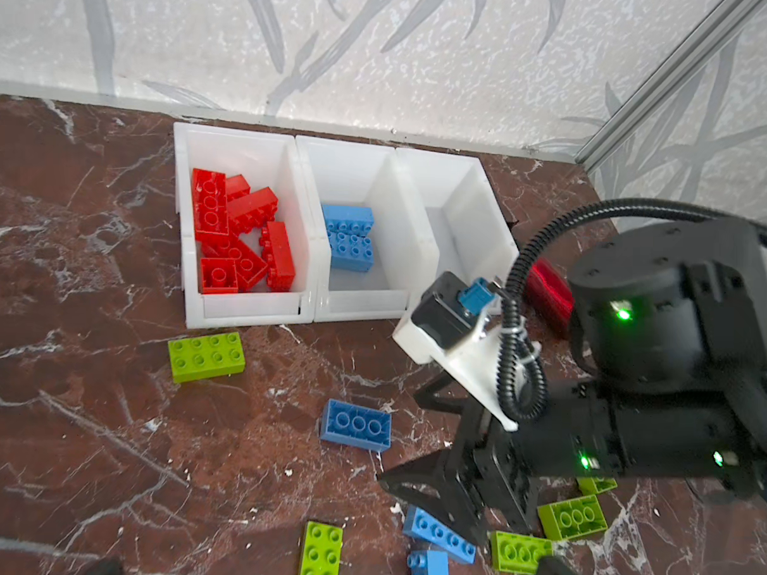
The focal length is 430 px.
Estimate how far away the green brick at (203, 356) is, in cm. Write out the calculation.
Real size ≈ 6.3 cm
Edges: (170, 362), (242, 350)
Size in the image = √((242 - 170)² + (362 - 350)²) = 73 px
Distance = focal length · real size / size in the image = 430 · 6.3 / 73 = 37.1 cm
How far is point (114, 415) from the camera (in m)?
0.358
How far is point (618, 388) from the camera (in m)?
0.221
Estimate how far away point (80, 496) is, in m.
0.327
